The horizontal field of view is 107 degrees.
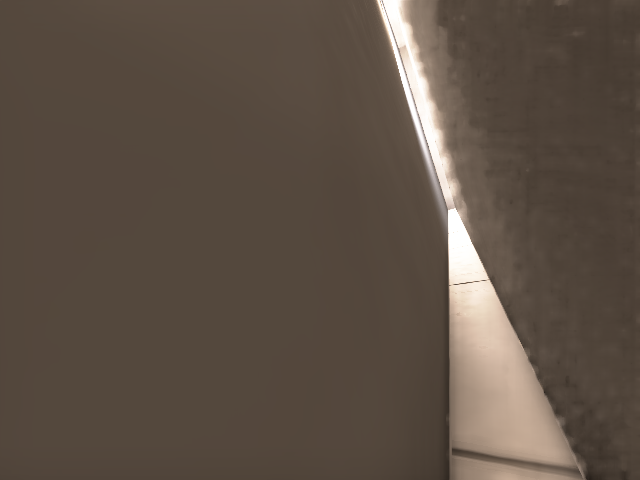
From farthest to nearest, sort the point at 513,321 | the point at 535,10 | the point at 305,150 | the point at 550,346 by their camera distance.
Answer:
the point at 513,321
the point at 550,346
the point at 305,150
the point at 535,10

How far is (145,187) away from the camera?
0.06 metres

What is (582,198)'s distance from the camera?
0.242 feet

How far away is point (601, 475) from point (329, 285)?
207mm

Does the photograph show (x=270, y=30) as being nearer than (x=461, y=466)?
Yes

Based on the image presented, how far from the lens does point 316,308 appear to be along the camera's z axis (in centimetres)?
11.2

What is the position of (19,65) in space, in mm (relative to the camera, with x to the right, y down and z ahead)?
(-61, -36, 48)

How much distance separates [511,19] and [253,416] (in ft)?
0.52

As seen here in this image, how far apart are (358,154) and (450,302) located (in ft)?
1.61

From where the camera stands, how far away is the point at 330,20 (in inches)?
11.35

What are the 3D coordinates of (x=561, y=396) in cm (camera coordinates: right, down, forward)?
(19.4, 12.6, 19.0)

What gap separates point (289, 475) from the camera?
0.08 metres

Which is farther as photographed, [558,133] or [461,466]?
[461,466]

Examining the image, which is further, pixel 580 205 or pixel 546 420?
pixel 546 420

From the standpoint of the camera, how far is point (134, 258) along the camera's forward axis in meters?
0.06

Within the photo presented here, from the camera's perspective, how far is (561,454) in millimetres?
211

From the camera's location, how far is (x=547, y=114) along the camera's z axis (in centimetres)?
7.9

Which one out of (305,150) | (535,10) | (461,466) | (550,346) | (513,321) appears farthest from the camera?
(513,321)

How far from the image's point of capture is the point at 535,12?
0.225 feet

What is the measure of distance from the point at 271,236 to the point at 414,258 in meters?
0.30

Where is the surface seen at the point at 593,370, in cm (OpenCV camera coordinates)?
(12.4, 5.9, 10.7)

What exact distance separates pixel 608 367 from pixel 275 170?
15.8cm

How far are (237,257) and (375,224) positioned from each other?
16.9 cm
